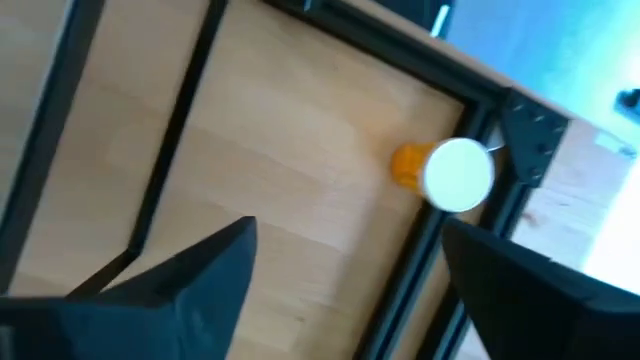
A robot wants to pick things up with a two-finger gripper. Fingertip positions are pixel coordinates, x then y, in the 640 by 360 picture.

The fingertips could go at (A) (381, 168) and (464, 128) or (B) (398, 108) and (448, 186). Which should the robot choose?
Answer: A

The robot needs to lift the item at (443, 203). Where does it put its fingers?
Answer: [[425, 217], [443, 124]]

